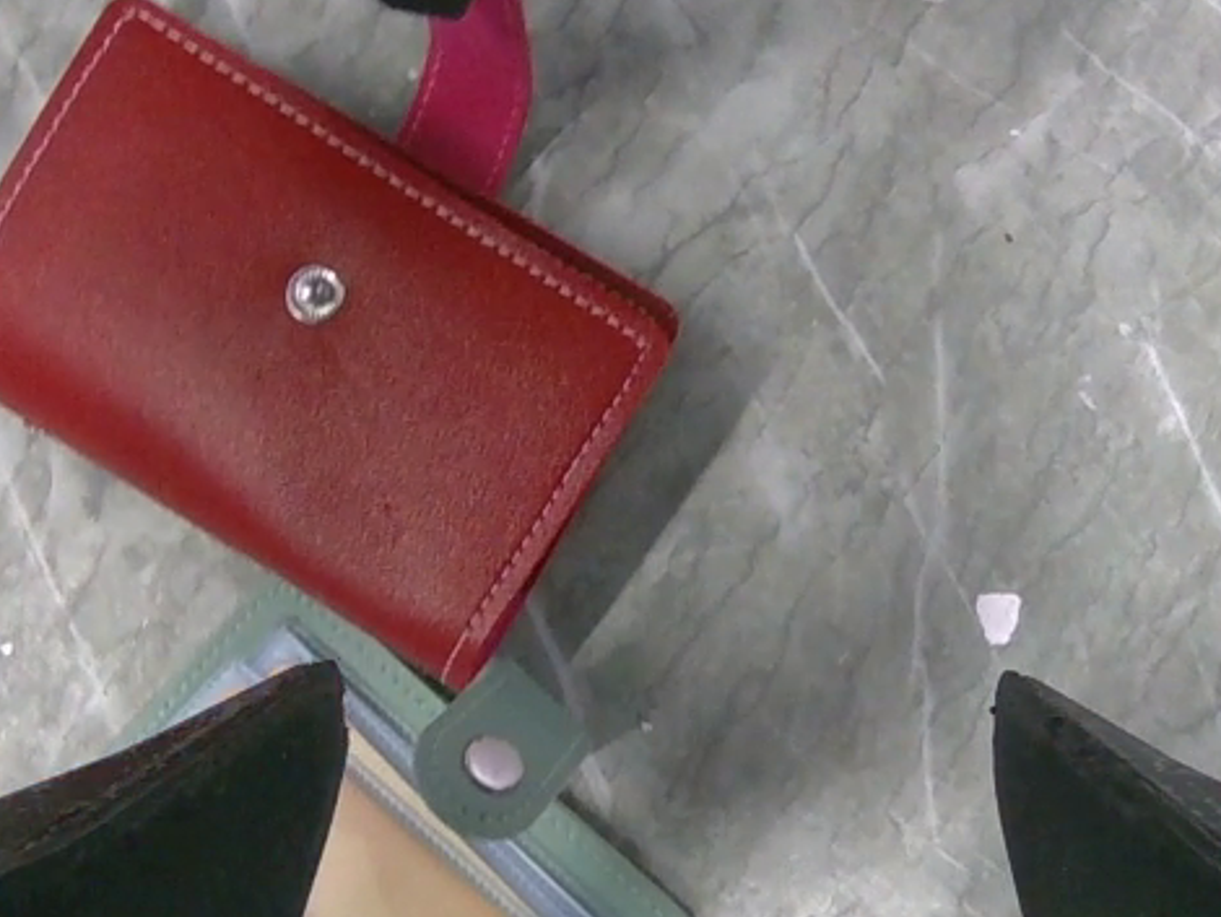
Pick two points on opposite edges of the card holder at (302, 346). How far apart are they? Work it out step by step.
True size ≈ 10.5 cm
Opposite edges: (68, 66), (627, 421)
Size in the image = √((627 − 68)² + (421 − 66)²) = 662 px
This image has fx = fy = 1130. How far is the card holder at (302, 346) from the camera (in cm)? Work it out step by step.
Distance from the camera = focal length × true size / size in the image = 1130 × 10.5 / 662 = 17.9 cm
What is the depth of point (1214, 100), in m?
0.212
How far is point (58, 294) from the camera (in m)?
0.178
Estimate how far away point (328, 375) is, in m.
0.179
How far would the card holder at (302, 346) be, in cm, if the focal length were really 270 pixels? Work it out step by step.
Distance from the camera = focal length × true size / size in the image = 270 × 10.5 / 662 = 4.3 cm
